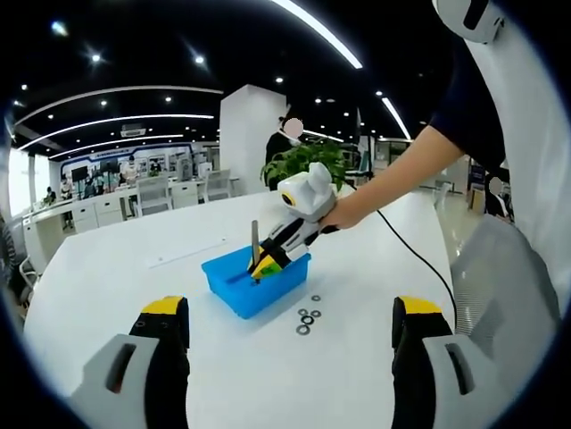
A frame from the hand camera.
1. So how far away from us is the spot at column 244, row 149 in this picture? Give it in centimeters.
312.3 cm
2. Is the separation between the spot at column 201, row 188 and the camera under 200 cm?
no
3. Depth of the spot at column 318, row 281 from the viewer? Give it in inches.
13.4 in
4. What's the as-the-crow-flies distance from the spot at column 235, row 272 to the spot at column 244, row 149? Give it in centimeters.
312.9 cm
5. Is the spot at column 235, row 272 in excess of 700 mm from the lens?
no
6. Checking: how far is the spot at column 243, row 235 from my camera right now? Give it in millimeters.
571 mm
